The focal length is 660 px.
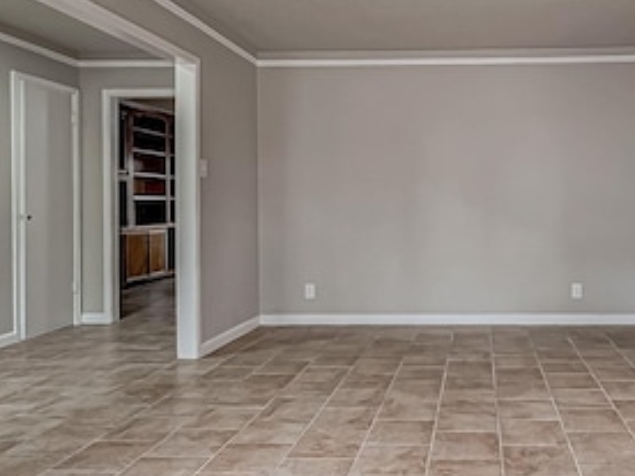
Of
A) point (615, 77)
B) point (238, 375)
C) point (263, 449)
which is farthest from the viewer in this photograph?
point (615, 77)

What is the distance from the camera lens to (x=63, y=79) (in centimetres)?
648

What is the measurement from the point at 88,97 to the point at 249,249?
2.14 metres

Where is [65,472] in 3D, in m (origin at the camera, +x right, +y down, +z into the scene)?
(-1.01, 0.98, 3.12)

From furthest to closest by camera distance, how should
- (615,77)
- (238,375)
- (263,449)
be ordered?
(615,77) → (238,375) → (263,449)

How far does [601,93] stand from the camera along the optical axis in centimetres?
547

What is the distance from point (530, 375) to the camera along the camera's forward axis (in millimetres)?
4141

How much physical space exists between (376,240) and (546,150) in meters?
1.75

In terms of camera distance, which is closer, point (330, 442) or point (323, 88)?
point (330, 442)

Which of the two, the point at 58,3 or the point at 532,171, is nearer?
the point at 58,3

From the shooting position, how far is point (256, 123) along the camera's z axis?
624 centimetres

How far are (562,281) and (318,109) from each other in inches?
107

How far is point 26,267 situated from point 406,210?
10.5 ft

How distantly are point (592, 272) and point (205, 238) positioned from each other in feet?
10.8

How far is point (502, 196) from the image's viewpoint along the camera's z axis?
576 centimetres

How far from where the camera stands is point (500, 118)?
5712 mm

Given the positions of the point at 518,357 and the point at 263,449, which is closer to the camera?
the point at 263,449

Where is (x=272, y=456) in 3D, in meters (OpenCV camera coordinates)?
(-0.17, 0.97, 3.10)

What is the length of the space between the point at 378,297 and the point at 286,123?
1809mm

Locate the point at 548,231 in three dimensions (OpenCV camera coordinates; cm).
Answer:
(209, -6, 567)

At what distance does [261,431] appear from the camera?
3455 mm

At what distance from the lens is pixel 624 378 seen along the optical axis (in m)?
3.94

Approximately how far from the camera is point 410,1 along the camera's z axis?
170 inches
